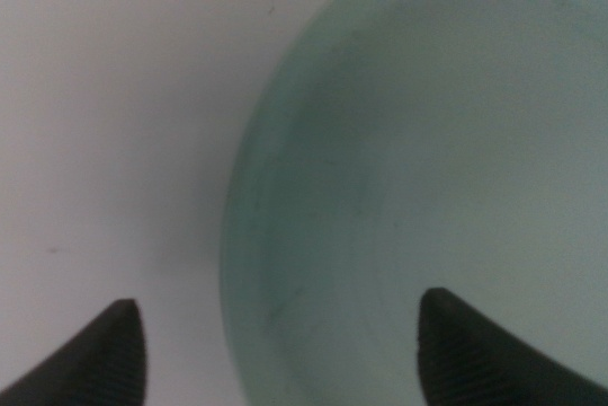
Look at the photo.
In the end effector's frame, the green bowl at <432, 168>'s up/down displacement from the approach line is 2.0 cm up.
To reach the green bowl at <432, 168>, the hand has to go right.
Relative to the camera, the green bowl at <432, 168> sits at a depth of 16.6 cm.
